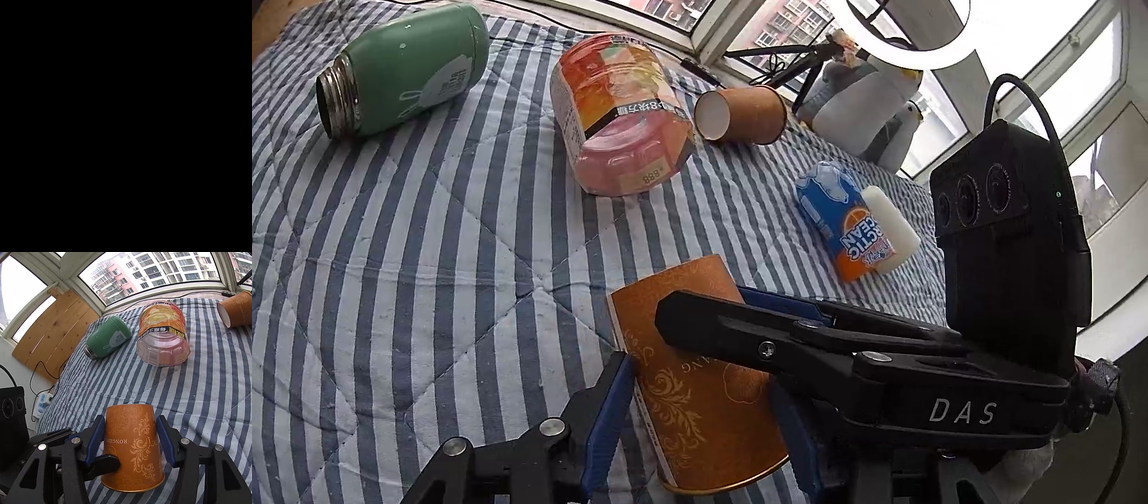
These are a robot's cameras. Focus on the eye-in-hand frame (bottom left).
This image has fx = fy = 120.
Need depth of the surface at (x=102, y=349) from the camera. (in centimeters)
29.2 cm.
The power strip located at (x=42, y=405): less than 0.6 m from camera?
yes
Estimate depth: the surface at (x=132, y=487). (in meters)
Around 0.069 m.
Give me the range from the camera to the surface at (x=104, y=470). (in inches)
It's about 3.1 in away.
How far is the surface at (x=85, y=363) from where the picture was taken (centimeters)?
Looks like 37.8 cm.
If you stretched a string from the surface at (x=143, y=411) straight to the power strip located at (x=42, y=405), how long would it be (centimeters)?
Around 51.4 cm, point to point.
